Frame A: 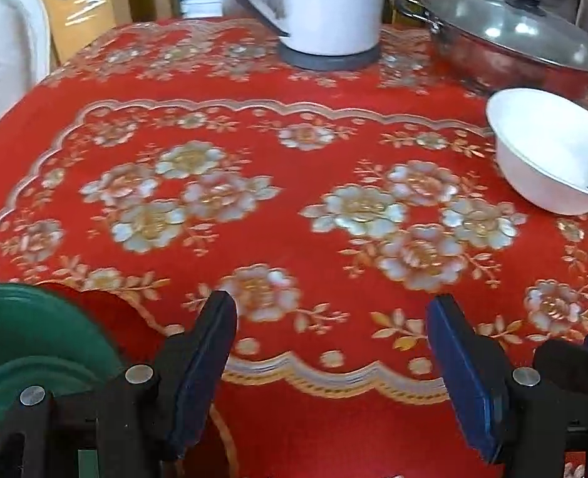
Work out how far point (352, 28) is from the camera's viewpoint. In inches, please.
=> 15.7in.
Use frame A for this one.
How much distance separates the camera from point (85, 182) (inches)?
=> 12.4in.
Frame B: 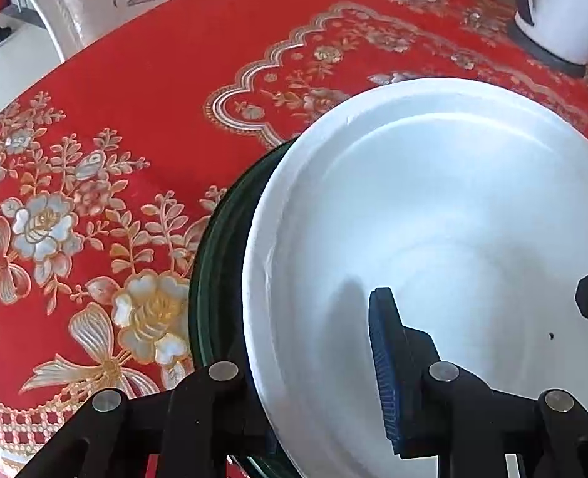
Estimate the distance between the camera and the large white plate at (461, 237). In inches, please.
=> 5.8in.
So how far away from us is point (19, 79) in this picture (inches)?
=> 54.1in.
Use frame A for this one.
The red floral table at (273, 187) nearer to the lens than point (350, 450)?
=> Nope.
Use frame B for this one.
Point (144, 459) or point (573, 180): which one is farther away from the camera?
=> Point (573, 180).
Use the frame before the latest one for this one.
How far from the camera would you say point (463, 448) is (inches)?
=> 6.7in.
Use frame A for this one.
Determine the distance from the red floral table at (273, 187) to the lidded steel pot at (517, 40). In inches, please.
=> 16.8in.
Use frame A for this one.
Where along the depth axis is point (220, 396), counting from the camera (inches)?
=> 7.9in.
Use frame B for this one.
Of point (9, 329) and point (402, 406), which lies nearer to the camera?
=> Point (402, 406).
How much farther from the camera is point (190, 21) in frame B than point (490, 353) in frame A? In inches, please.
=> 10.4in.
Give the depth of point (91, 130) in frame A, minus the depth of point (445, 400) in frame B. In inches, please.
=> 11.8in.
